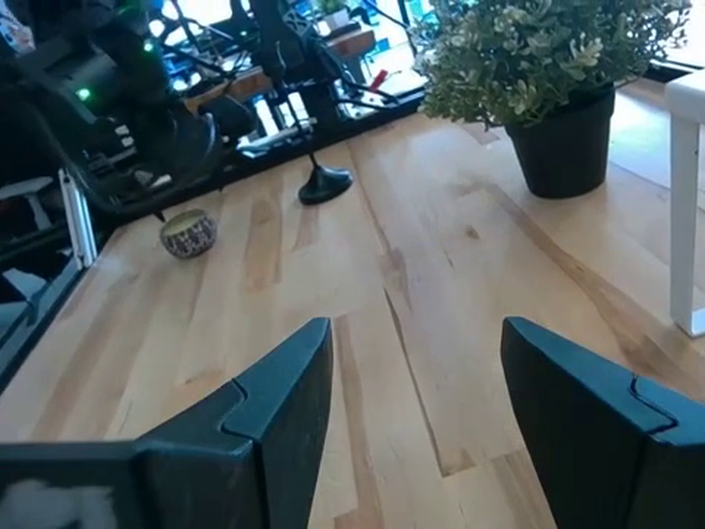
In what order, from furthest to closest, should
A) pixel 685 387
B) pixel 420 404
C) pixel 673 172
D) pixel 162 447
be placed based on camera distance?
pixel 420 404, pixel 685 387, pixel 673 172, pixel 162 447

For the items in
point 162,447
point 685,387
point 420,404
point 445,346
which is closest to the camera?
point 162,447

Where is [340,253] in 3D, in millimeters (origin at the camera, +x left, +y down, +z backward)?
(11, -10, -448)

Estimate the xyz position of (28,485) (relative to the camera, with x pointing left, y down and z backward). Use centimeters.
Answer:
(2.4, 1.7, -3.7)

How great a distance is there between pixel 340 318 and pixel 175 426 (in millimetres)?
305

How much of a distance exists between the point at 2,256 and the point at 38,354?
1.246 feet

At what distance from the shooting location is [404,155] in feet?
1.943

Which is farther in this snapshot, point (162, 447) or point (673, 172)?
point (673, 172)

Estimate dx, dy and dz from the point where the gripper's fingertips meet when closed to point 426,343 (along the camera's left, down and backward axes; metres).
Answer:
(-0.032, 0.033, -0.204)

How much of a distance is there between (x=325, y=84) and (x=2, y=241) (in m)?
0.579

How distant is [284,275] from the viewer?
1.477 ft

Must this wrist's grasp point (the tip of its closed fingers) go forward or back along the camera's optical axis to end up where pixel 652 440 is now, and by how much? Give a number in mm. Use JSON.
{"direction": "back", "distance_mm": 50}

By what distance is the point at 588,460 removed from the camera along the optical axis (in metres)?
0.074

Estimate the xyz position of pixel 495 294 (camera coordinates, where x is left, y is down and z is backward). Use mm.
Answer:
(-100, 21, -326)

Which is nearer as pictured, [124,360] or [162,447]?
[162,447]

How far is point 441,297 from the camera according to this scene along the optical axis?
1.129 ft

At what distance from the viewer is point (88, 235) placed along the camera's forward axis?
2.214 ft

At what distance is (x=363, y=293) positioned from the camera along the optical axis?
0.383m

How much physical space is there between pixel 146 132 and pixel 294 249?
6.76 inches

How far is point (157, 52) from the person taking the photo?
433 mm

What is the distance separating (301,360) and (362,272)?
0.326m

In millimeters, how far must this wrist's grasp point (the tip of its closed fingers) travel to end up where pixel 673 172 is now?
166

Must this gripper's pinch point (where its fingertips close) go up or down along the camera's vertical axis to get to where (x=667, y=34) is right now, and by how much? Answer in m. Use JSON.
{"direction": "up", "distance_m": 0.158}

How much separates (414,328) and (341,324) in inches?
2.40

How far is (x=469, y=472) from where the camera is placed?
230 mm

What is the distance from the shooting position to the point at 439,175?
51.0 cm

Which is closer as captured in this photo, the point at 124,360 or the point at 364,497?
the point at 364,497
